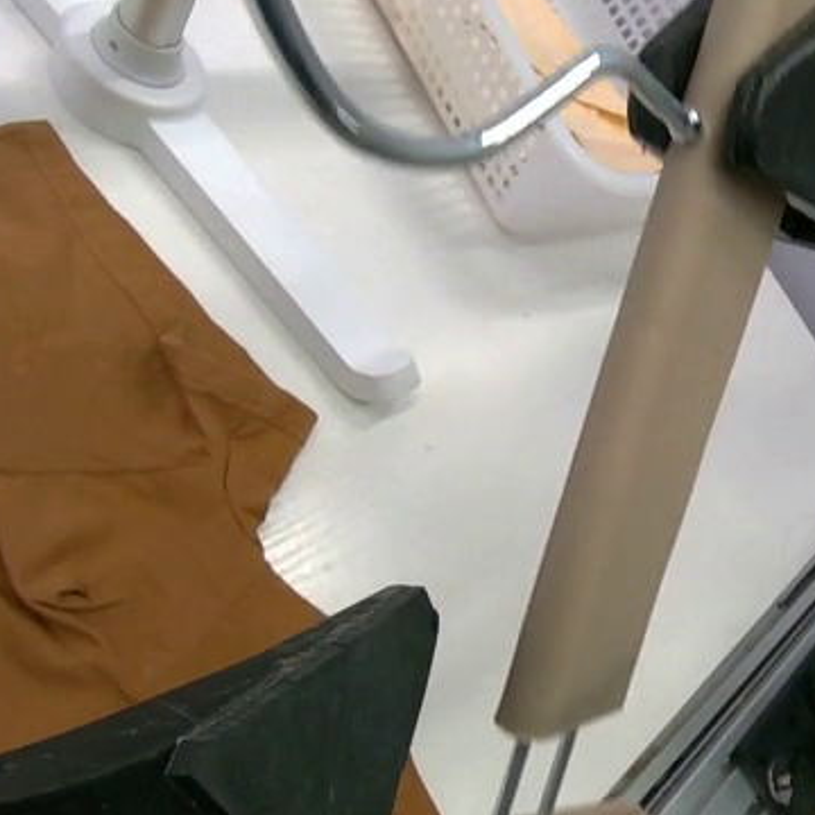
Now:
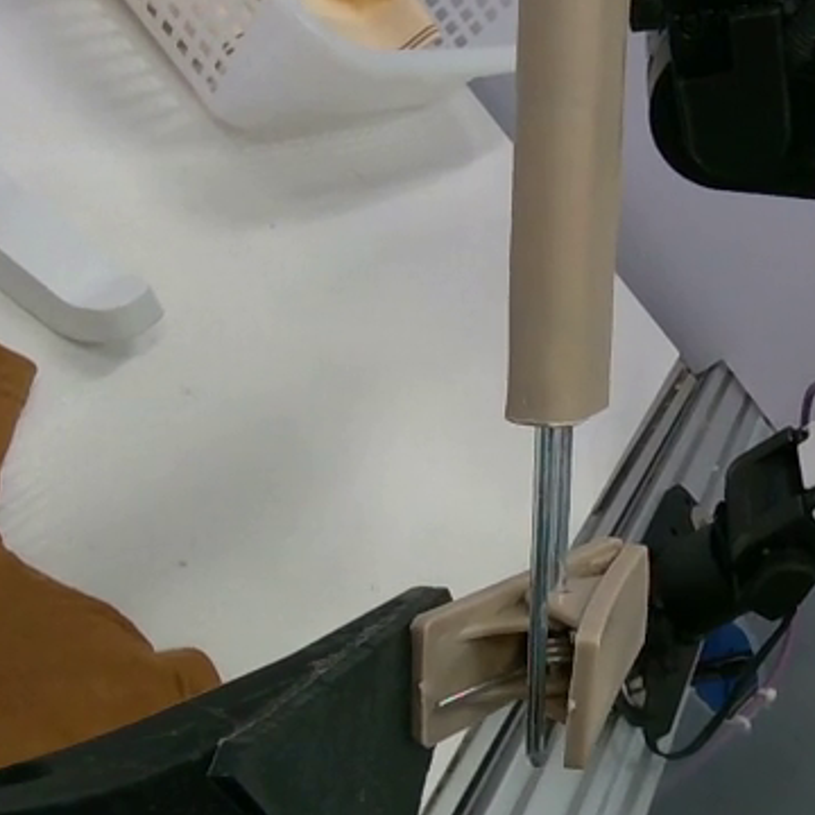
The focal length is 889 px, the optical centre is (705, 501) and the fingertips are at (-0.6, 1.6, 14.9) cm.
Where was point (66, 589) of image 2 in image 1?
[299, 598]
